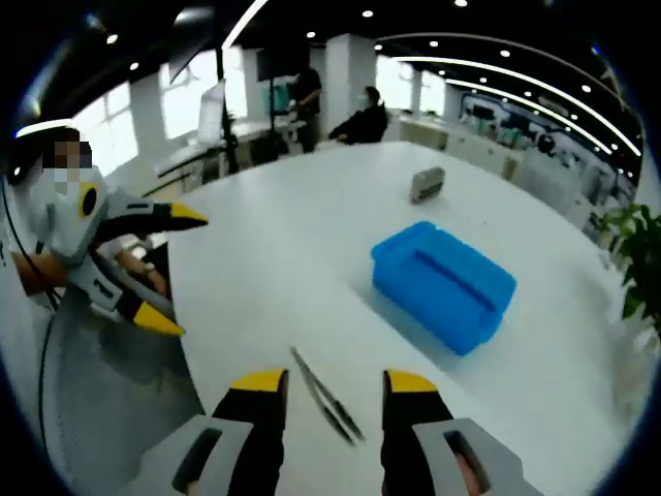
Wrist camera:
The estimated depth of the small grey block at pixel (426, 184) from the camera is 16.8 inches.
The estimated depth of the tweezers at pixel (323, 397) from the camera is 7.0 inches.
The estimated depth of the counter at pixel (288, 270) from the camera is 12.1 inches.
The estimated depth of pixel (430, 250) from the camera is 12.2 inches.
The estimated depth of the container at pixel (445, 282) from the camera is 11.0 inches.
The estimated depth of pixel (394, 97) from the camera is 151.8 inches.
